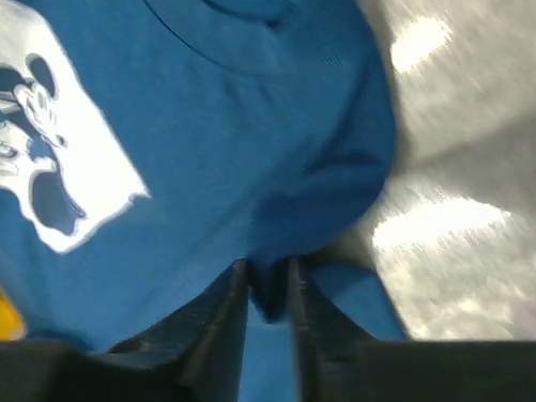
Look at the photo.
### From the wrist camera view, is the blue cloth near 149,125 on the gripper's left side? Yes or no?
Yes

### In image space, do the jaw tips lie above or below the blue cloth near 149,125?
Below

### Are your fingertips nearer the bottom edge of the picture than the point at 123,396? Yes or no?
No

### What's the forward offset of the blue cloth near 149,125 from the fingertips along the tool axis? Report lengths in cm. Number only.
10.4

